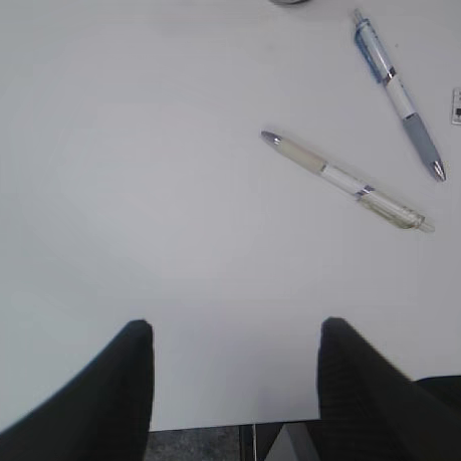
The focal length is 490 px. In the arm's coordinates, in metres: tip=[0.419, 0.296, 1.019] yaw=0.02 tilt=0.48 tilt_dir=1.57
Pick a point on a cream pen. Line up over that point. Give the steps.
Cream pen: at (347, 181)
Spot straight below the gripper: (227, 303)
Gap right in the image ≈ 0.090 m
Gap up in the image ≈ 0.092 m
Image right, in the arm's axes = (cos(yaw), sin(yaw)) = (cos(0.02), sin(0.02)) = (1.000, 0.020)
Image up, in the arm's axes = (-sin(yaw), cos(yaw)) = (-0.020, 1.000)
Move = gap right · image right + gap up · image up = 0.090 · (1.000, 0.020) + 0.092 · (-0.020, 1.000) = (0.088, 0.094) m
Goal = tip + move = (0.419, 0.296) + (0.088, 0.094) = (0.507, 0.390) m
Distance to move = √(0.088² + 0.094²) = 0.129 m
Lined up already (within 0.02 m)? 0.129 ≥ 0.02, so no
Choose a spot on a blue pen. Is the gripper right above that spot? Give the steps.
Blue pen: at (396, 95)
Spot straight below the gripper: (227, 303)
Gap right in the image ≈ 0.128 m
Gap up in the image ≈ 0.158 m
Image right, in the arm's axes = (cos(yaw), sin(yaw)) = (cos(0.02), sin(0.02)) = (1.000, 0.020)
Image up, in the arm's axes = (-sin(yaw), cos(yaw)) = (-0.020, 1.000)
Move = gap right · image right + gap up · image up = 0.128 · (1.000, 0.020) + 0.158 · (-0.020, 1.000) = (0.125, 0.161) m
Goal = tip + move = (0.419, 0.296) + (0.125, 0.161) = (0.544, 0.457) m
Distance to move = √(0.125² + 0.161²) = 0.204 m
Lined up (within 0.02 m)? 0.204 ≥ 0.02, so no
